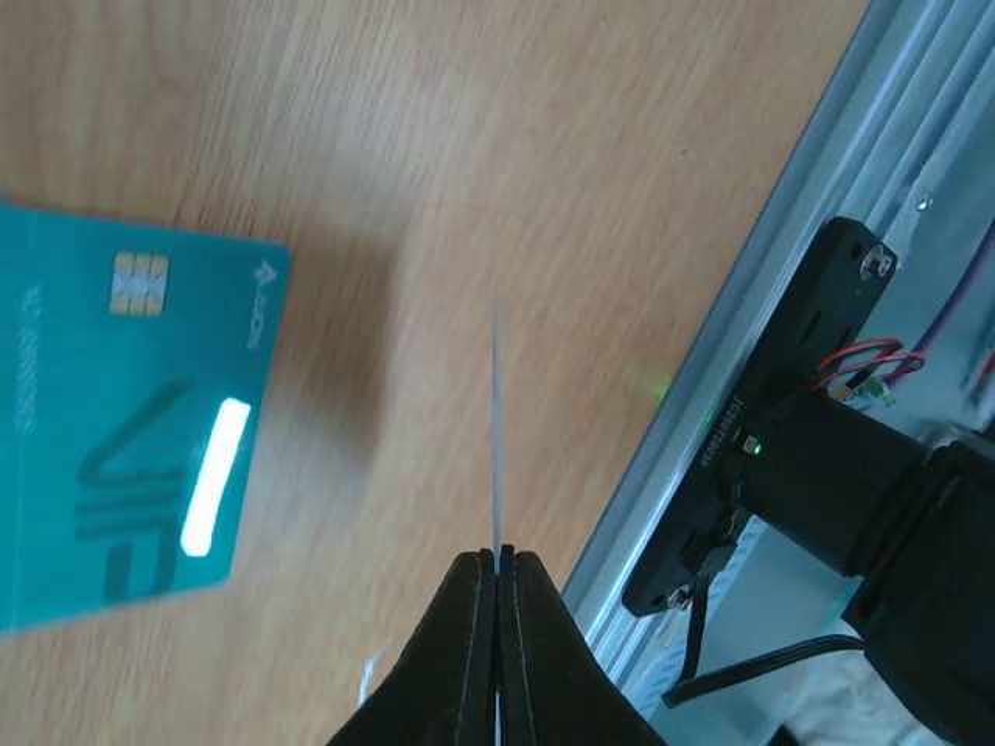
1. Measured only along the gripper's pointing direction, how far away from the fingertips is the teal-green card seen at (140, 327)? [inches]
1.2 in
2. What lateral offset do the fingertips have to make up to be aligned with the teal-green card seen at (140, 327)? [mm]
Left 64 mm
